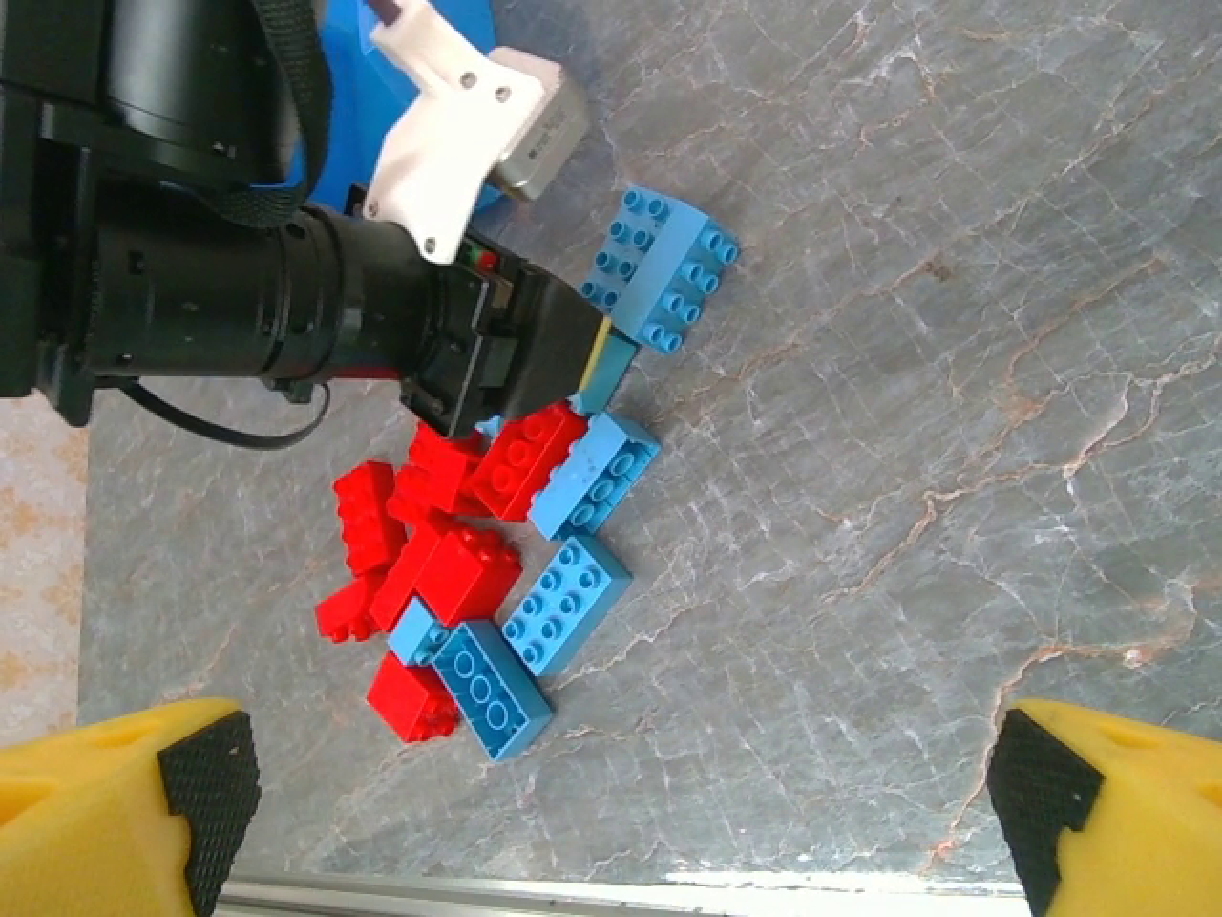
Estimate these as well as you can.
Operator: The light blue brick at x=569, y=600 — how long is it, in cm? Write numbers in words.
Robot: Seven centimetres
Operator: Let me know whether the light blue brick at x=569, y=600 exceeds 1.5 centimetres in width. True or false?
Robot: True
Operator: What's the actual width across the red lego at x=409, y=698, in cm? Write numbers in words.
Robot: Five centimetres
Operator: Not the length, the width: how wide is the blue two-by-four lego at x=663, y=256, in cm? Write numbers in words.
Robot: Six centimetres
